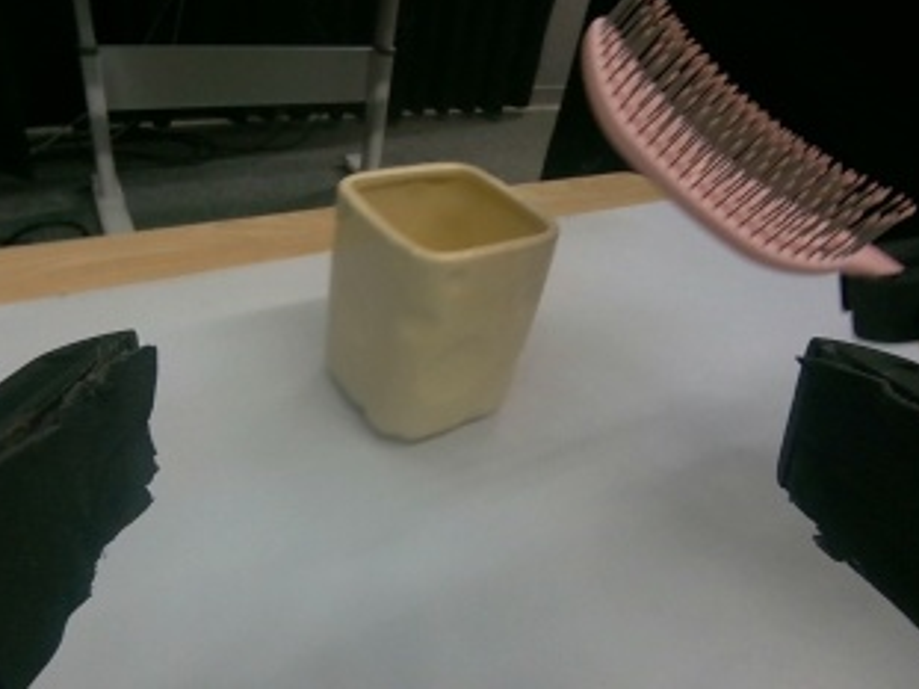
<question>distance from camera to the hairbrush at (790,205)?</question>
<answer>213mm.</answer>
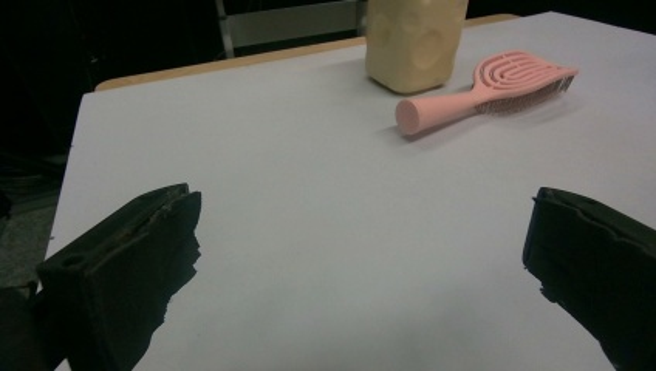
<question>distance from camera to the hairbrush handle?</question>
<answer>283mm.</answer>
